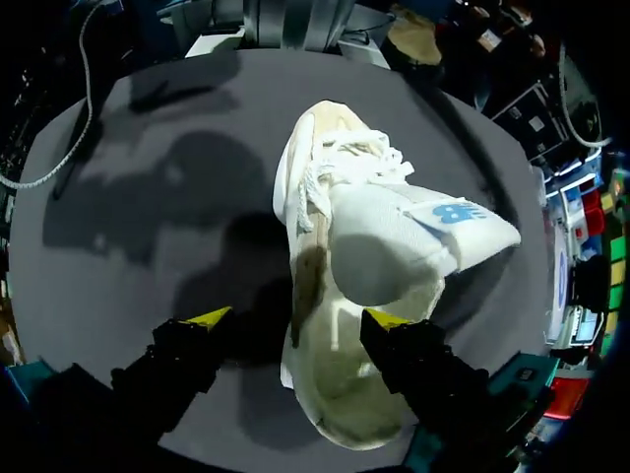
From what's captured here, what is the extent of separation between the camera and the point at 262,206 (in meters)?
0.197

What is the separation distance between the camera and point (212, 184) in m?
0.192

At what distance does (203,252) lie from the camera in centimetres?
18.1

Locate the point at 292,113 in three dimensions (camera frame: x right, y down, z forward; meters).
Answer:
(-0.018, -0.147, 0.221)

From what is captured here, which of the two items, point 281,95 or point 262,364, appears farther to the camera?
point 281,95

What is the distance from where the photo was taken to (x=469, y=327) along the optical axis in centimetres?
21.6

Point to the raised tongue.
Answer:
(412, 231)

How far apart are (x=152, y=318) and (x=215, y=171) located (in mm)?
170

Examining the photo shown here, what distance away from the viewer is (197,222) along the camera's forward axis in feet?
0.604

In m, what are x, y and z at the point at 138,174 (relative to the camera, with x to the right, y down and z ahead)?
(-0.201, -0.072, 0.178)

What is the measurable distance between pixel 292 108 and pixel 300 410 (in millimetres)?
351

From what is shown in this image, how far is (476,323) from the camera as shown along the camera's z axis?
0.722 ft

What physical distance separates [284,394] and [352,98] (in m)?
0.377

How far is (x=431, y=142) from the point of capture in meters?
0.257

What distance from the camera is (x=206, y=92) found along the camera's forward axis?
208mm

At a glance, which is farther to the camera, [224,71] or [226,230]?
[224,71]

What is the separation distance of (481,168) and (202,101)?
1.567 ft
